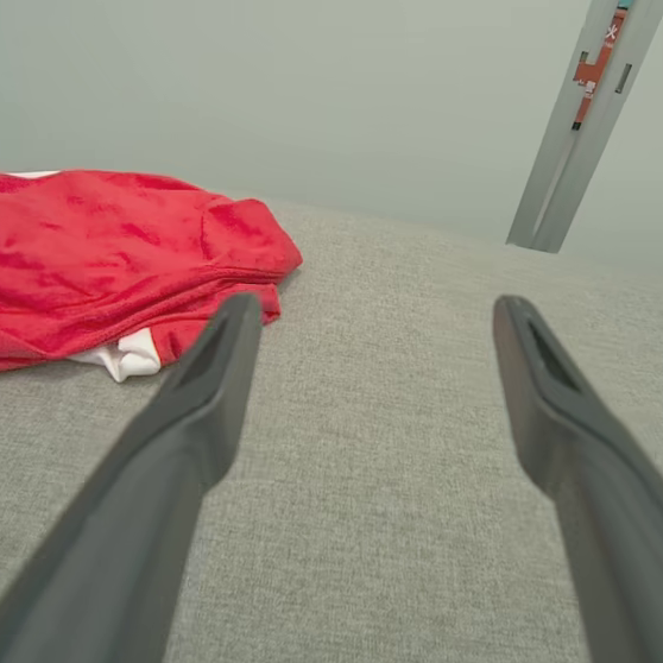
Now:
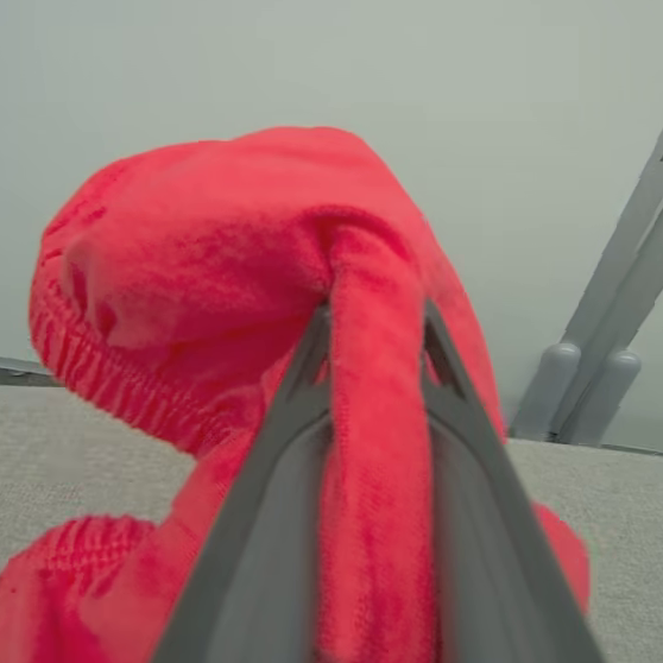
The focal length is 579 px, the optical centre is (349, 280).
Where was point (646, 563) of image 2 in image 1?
[541, 264]
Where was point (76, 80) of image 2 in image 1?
[145, 2]
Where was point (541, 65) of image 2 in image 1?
[485, 3]
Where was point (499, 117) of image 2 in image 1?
[456, 42]
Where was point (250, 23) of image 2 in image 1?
out of view
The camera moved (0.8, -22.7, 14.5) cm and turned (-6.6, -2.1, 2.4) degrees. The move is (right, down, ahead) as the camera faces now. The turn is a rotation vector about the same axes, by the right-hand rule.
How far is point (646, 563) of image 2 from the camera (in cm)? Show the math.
In image 1: (541, 264)
Lens distortion: small
Without the rotation = (541, 264) rotated by (6.6, 2.1, -2.4) degrees = (565, 187)
Shift in y = 187 - 563 = -376 px
Pixels from centre = 187 - 280 = -93 px
Depth = (focal length · move down - pixels from centre · move ahead) / shift = (579 · (-22.7) - (-93) · 14.5) / (-376) = (-13143.3 - (-1348.5)) / (-376) = -11794.8 / (-376) = 31.4 cm
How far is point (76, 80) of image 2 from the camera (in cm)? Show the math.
In image 1: (145, 2)
Lens distortion: small
Without the rotation = (145, 2) rotated by (6.6, 2.1, -2.4) degrees = (143, -72)
Shift in y = -72 - 80 = -152 px
Pixels from centre = -72 - 280 = -352 px
Depth = (focal length · move down - pixels from centre · move ahead) / shift = (579 · (-22.7) - (-352) · 14.5) / (-152) = (-13143.3 - (-5104)) / (-152) = -8039.3 / (-152) = 52.9 cm
